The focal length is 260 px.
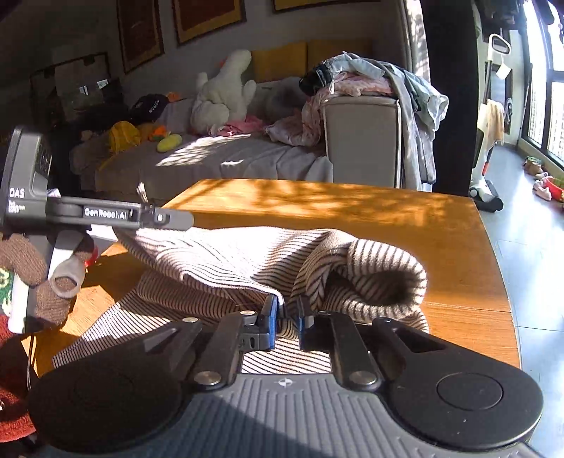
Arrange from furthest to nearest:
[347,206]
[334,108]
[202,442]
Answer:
[334,108] > [347,206] > [202,442]

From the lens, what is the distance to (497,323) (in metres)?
0.191

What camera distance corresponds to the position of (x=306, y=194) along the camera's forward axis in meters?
0.468

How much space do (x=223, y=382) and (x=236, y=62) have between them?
1.773 meters

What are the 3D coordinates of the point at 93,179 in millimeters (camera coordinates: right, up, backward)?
(-1544, 484, -1664)

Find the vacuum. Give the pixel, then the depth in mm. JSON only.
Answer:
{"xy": [488, 183], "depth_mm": 1377}

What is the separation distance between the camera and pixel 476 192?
1327 millimetres

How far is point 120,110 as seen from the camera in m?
2.122

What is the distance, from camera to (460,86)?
85.7 centimetres

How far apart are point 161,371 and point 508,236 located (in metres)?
1.648

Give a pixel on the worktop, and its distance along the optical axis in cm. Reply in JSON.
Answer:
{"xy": [440, 240], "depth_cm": 31.3}

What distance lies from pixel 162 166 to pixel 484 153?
1.846 meters

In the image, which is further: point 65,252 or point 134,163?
point 134,163

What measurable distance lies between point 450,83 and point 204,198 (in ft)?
3.829

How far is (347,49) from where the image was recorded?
121.1cm

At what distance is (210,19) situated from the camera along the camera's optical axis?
1416 millimetres

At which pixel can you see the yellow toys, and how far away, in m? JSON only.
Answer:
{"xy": [123, 136], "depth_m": 1.639}

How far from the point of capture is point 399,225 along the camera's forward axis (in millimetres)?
353

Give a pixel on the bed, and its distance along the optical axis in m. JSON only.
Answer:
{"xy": [219, 165], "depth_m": 1.048}

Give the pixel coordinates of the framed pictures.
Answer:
[208,17]

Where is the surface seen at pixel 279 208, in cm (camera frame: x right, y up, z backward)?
(-1.0, 5.1, -43.5)

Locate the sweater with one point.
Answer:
(246, 260)

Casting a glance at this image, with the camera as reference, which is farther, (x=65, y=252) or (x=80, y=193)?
(x=80, y=193)
